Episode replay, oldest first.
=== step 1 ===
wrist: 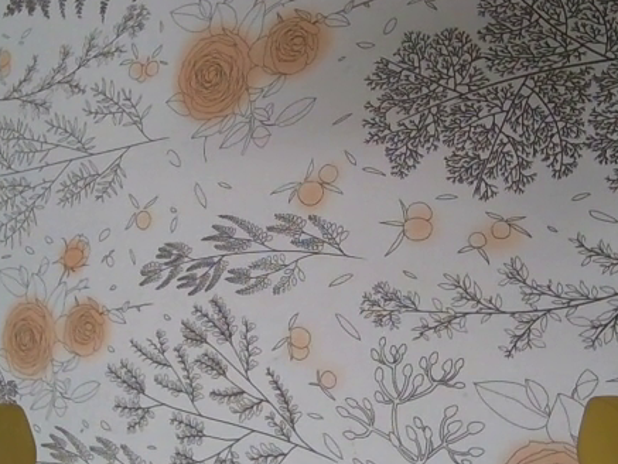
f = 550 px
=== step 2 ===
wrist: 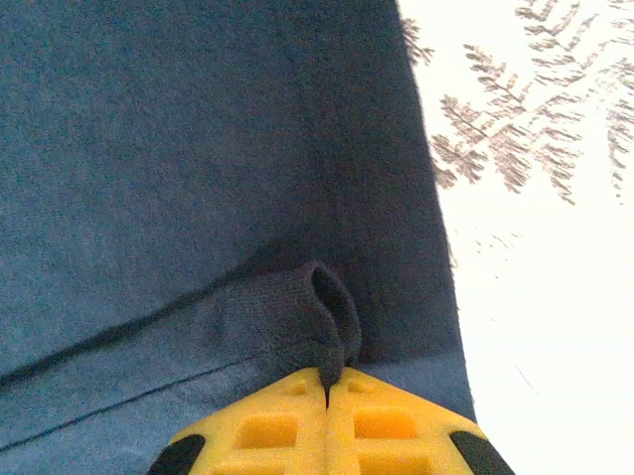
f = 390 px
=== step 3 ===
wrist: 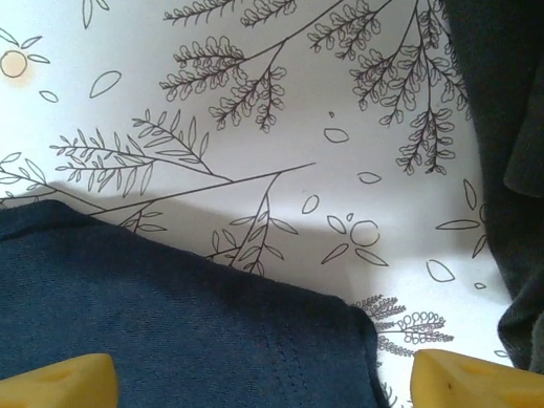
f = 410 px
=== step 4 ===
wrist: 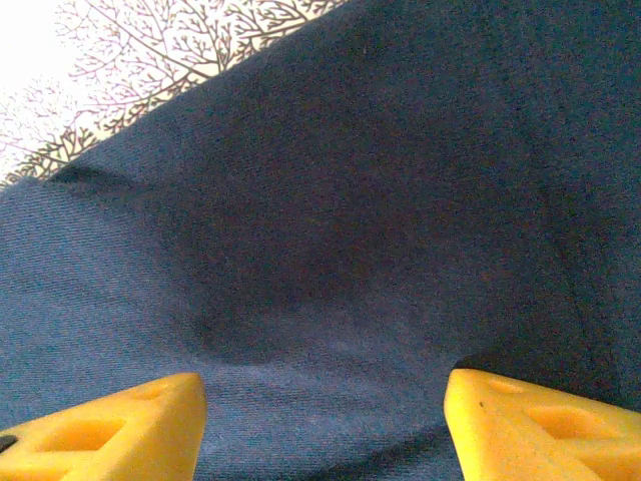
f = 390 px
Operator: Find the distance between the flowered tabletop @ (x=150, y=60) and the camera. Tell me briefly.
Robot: Somewhere near 0.097 metres.
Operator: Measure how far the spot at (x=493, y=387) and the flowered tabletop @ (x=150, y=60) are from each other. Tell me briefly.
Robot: Roughly 0.109 metres in a straight line.
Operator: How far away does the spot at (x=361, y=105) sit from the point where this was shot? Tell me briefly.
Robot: The spot at (x=361, y=105) sits about 0.090 metres away.
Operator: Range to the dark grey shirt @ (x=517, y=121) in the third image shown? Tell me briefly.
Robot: Around 0.103 metres.
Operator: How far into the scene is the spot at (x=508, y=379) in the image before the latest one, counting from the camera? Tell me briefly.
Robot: About 0.074 metres.
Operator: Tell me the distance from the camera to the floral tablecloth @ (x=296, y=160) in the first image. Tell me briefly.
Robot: It's roughly 0.236 metres from the lens.
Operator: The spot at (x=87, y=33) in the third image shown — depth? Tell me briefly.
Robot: Around 0.118 metres.
